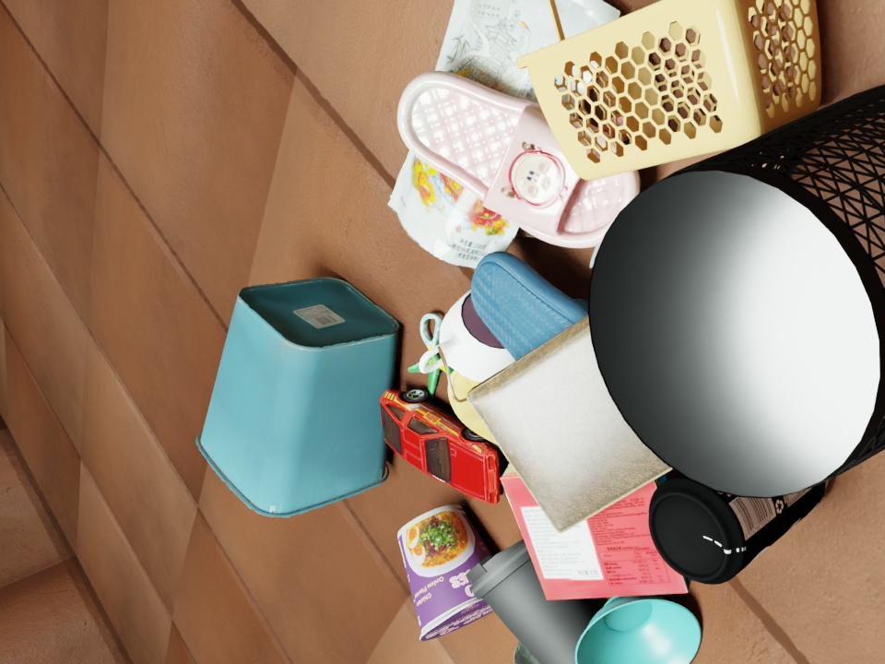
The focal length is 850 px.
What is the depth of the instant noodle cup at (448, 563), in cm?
98.1
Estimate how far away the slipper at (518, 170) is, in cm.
70.3
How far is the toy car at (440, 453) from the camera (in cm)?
97.2
